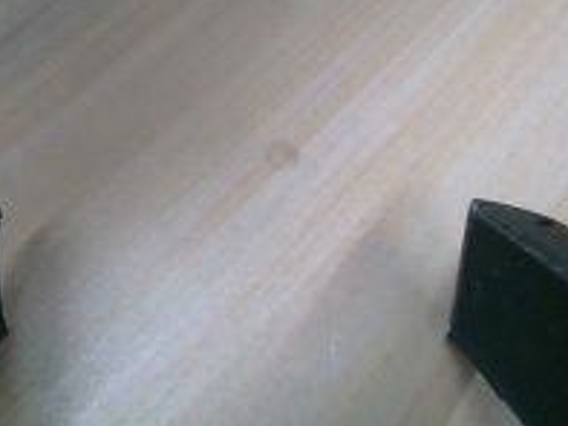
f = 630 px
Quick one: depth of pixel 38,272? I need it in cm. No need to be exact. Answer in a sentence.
That's 10 centimeters.
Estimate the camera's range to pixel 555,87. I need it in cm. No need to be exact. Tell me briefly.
Depth: 14 centimeters.
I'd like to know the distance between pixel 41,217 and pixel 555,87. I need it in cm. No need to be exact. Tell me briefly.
Straight line: 10 centimeters.
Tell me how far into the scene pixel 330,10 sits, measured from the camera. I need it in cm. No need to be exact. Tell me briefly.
14 centimeters, roughly.
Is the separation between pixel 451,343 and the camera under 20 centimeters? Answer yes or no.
Yes.
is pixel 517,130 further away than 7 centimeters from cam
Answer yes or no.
Yes.
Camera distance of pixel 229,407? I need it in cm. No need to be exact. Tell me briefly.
10 centimeters, roughly.
